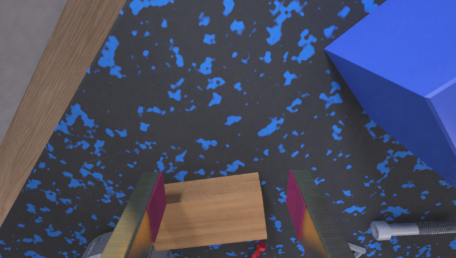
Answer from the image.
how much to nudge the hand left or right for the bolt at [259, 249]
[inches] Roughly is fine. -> right by 1 in
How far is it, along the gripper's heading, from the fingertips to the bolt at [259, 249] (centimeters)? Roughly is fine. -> 2 cm
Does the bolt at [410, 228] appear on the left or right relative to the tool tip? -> right
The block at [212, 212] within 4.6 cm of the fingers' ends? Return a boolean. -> true
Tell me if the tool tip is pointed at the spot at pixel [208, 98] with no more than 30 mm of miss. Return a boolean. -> false
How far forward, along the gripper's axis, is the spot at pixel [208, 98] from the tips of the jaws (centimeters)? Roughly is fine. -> 2 cm
